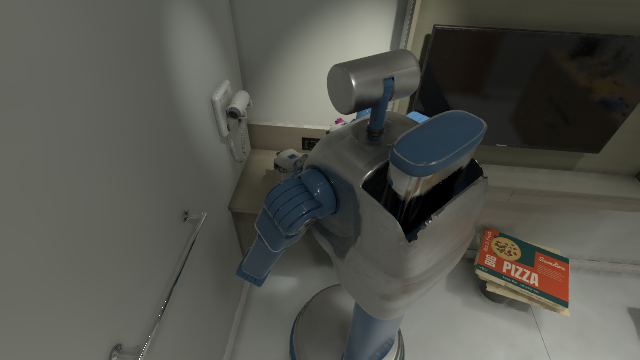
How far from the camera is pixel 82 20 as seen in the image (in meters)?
0.641

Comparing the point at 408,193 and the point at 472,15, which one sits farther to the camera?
the point at 472,15

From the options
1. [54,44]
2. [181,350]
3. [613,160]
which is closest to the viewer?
[54,44]

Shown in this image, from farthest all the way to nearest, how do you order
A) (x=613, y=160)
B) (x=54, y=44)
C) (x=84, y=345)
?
1. (x=613, y=160)
2. (x=84, y=345)
3. (x=54, y=44)

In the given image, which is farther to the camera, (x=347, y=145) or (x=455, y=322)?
(x=455, y=322)

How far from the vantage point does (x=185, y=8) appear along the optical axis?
3.392ft

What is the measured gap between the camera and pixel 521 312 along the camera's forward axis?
2.028 meters

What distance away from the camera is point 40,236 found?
589 millimetres

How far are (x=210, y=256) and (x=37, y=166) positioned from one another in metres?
0.928

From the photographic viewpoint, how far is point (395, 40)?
4.730 ft

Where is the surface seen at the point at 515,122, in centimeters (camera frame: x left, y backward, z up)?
(-86.2, -143.3, 25.4)

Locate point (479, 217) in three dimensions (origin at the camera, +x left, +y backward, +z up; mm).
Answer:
(-990, -2017, -233)

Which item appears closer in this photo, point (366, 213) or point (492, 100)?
point (366, 213)

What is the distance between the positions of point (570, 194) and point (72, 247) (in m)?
1.952

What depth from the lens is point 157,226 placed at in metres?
0.977

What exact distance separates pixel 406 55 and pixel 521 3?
2.501ft

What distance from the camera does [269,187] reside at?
1.697m

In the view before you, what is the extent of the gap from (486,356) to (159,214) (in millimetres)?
1892

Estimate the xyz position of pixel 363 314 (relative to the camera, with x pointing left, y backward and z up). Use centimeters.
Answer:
(-14.2, -106.0, -43.9)

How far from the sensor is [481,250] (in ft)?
6.268

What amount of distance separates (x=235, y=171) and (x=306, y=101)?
1.700 feet

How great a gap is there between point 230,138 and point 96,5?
2.683ft

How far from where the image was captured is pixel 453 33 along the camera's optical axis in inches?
47.32
